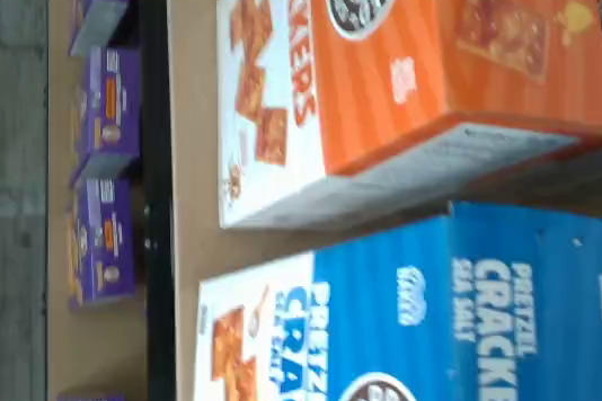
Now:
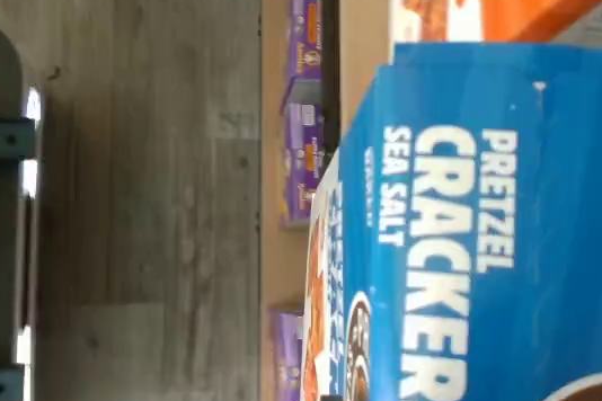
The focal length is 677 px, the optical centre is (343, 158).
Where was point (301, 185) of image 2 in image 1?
[99, 264]
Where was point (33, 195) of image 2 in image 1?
out of view
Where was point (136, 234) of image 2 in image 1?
out of view
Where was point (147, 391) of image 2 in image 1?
out of view
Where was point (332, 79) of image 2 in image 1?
[161, 173]
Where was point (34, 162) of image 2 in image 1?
out of view
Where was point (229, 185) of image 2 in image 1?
[9, 267]
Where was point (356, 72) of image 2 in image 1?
[190, 169]
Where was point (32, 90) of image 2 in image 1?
out of view
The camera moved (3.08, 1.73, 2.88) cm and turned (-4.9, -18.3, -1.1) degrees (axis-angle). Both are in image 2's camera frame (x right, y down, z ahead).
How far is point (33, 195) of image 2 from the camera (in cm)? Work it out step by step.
In image 1: out of view, so can't triangulate
Depth by eye ≈ 72.3 cm
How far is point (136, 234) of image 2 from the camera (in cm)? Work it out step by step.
In image 1: out of view, so can't triangulate
Depth by eye ≈ 99.9 cm
